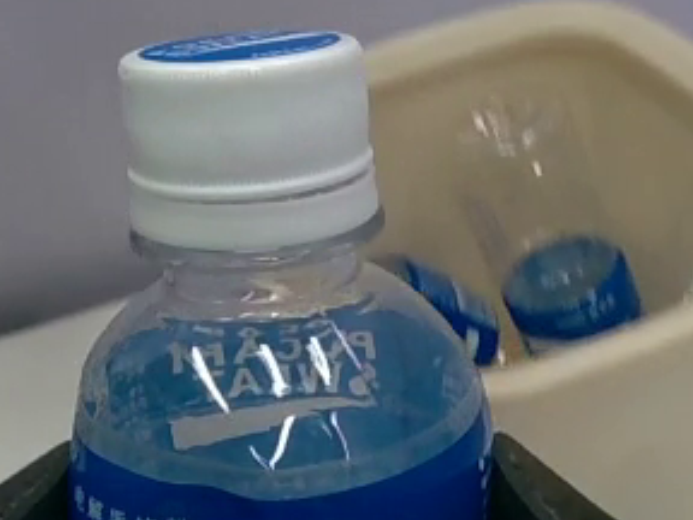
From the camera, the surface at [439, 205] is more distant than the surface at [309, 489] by 36.6 cm.
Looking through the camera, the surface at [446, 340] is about 12.9 cm away.
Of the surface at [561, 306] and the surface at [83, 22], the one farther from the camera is the surface at [83, 22].
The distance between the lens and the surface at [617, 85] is 45.4 cm.
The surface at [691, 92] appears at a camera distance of 42.7 cm.
